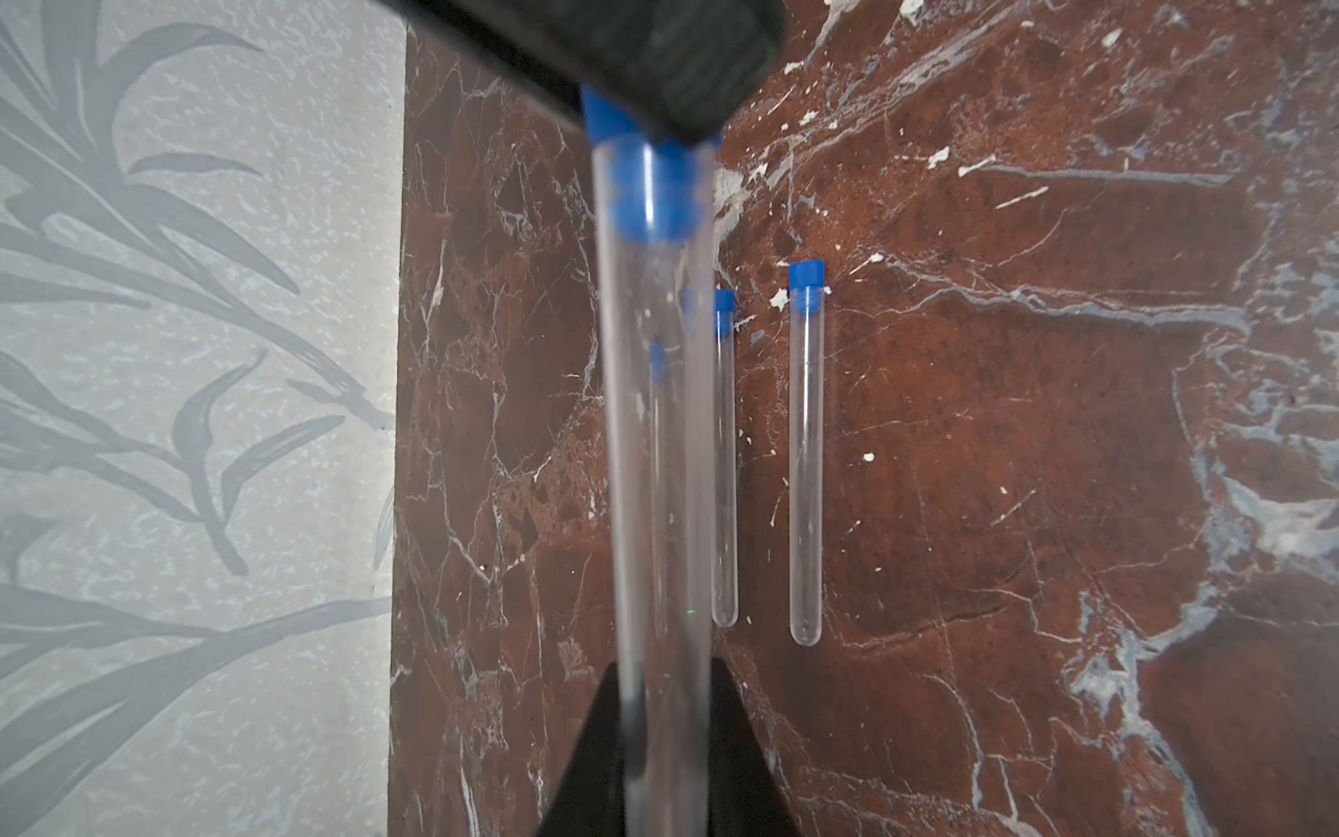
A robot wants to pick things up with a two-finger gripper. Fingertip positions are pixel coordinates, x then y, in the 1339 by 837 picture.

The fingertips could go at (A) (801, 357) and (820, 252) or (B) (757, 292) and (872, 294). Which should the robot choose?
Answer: B

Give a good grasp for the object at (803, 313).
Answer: [[774, 322], [850, 311]]

